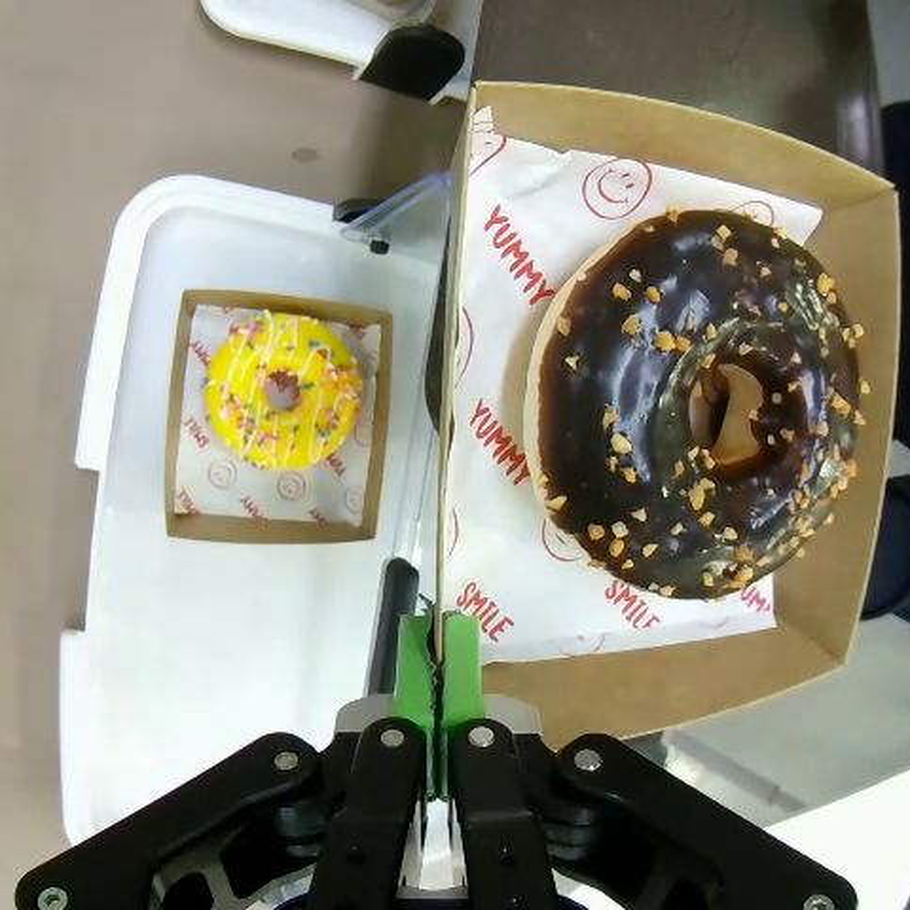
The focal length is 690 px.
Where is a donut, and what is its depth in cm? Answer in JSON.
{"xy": [281, 389], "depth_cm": 39.5}
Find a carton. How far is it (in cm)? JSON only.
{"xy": [605, 687], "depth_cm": 18.0}
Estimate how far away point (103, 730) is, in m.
0.39
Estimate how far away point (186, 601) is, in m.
0.41
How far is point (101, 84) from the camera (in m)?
0.35
